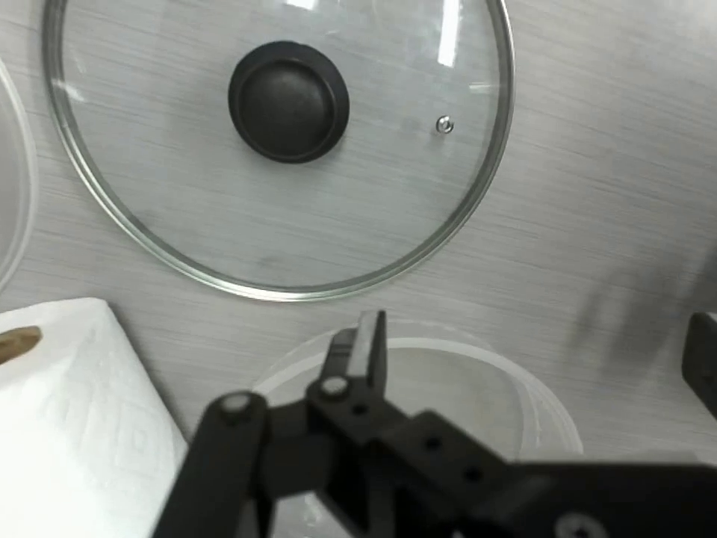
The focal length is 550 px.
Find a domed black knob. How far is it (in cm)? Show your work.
Location: (289, 99)
Opposite edges: (228, 101), (349, 101)
Size in pixels = 349 − 228 = 121 px
True size ≈ 5.5 cm
Depth = focal length × true size ÷ size in pixels = 550 × 5.5 ÷ 121 = 25.0 cm
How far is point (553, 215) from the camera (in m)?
0.347
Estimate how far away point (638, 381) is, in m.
0.416
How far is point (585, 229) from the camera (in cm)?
35.4
